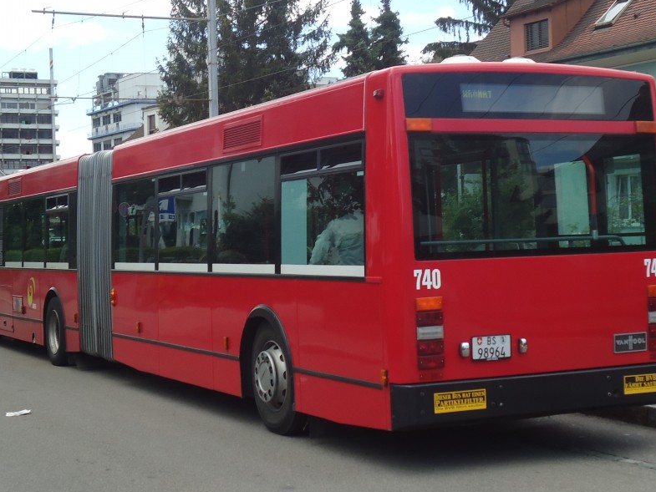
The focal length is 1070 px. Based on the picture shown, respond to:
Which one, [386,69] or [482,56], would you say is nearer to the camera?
[386,69]

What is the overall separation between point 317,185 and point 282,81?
42908mm

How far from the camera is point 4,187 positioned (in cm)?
1840

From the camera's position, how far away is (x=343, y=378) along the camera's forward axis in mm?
7834

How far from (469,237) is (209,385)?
12.4ft

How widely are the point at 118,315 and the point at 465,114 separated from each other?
21.9 feet

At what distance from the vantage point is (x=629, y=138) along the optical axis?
8.15m

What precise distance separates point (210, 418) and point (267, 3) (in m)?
42.2

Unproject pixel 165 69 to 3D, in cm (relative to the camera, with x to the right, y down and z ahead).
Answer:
(-769, -836, 5066)

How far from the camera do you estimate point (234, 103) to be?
50.3 m

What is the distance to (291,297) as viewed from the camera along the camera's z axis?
8.63 meters

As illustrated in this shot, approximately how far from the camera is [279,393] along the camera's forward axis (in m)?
8.94

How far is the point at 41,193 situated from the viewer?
16.2 m

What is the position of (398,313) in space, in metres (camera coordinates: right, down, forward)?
(0.47, 0.46, 7.22)

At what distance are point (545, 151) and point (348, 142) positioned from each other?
1.43m

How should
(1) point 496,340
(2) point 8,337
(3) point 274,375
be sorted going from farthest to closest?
1. (2) point 8,337
2. (3) point 274,375
3. (1) point 496,340

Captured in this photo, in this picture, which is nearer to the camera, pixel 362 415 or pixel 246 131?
pixel 362 415

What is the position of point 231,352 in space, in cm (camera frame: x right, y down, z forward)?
(-88, 97, 977)

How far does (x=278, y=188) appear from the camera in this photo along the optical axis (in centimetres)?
889

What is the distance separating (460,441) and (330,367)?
1.34 m

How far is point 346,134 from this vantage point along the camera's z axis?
7.86m

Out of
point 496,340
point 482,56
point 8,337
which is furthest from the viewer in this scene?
point 482,56

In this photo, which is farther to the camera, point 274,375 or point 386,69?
point 274,375
